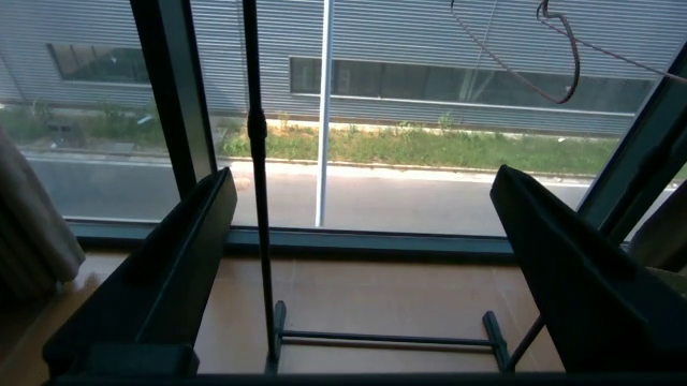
The spot at (392, 265) and the spot at (353, 75): which one is nearer to the camera?
1: the spot at (392, 265) 2: the spot at (353, 75)
2
For this image, determine the depth of the spot at (451, 264).
1: 0.74 m 2: 0.38 m 3: 2.89 m 4: 1.46 m
4
Depth reading at the spot at (517, 143)?
1: 1.33 m 2: 4.98 m 3: 2.58 m
1
Compute the norm of the vector from the spot at (451, 264) to the spot at (392, 265).
1: 0.03 m 2: 0.25 m 3: 0.12 m 4: 0.06 m
2
Along the viewing direction, how far away is the spot at (587, 150)?
1: 2.51 m 2: 1.34 m 3: 4.69 m
2
Along the viewing direction, how far away is the spot at (288, 250)?
1: 3.76 m 2: 0.89 m 3: 2.32 m 4: 1.43 m
4
